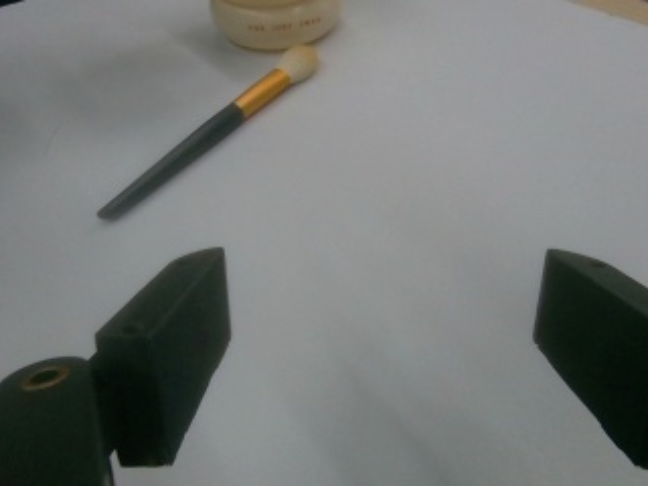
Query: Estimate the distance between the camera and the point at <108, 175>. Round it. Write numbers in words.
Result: ten inches
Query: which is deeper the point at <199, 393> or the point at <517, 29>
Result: the point at <517, 29>
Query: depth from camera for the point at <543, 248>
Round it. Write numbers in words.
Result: eight inches
